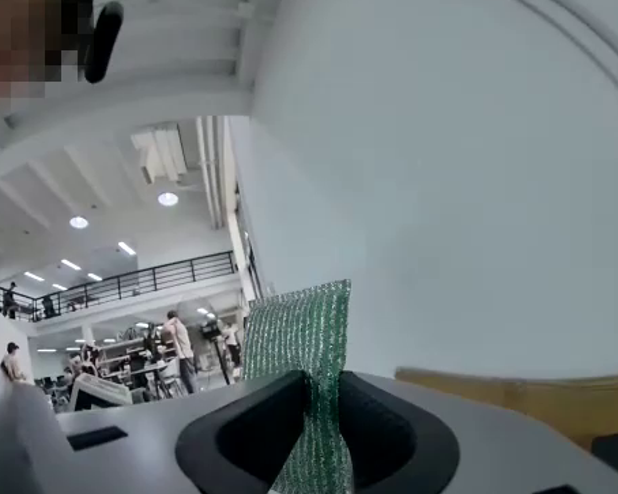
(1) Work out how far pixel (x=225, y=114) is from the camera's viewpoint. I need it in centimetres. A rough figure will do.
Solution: 131 cm
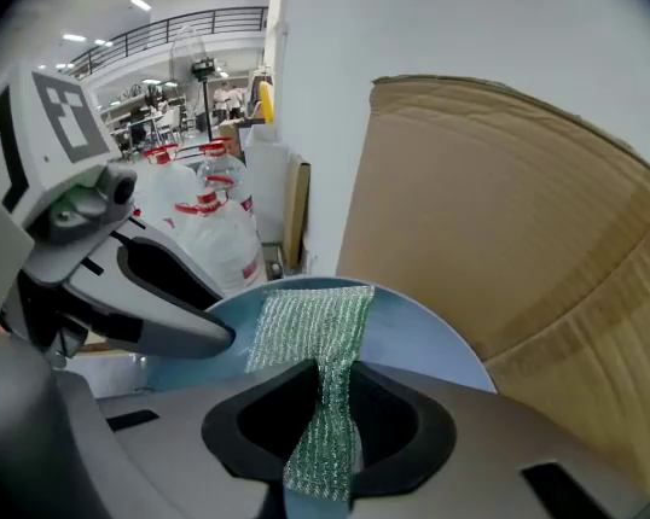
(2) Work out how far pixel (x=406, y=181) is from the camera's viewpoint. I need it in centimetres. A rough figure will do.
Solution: 17 cm
